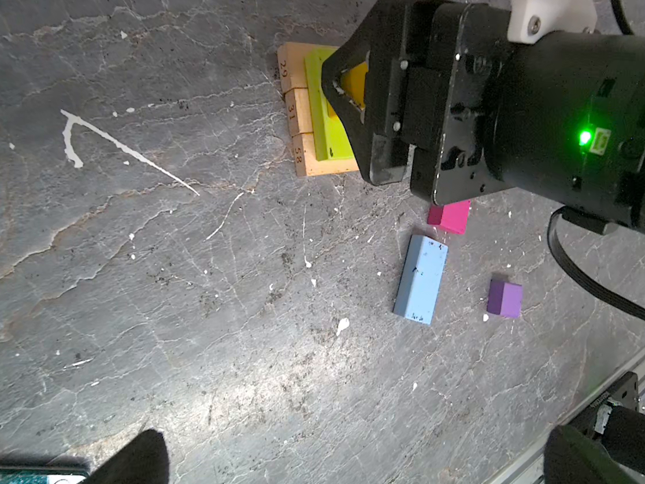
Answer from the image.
If a conveyor moved the blue block at (425, 258) sideways until it reached the gripper, would it carry the blue block at (425, 258) left or right in the camera image? left
In a sideways sweep starting at the far right edge of the camera view, does the gripper line up with the blue block at (425, 258) before or after its current spot? before
Suppose a hand presses on the camera-view right side of the magenta cube at (448, 217) and shoves it sideways; will the magenta cube at (448, 217) go toward the gripper or away from the gripper? toward the gripper
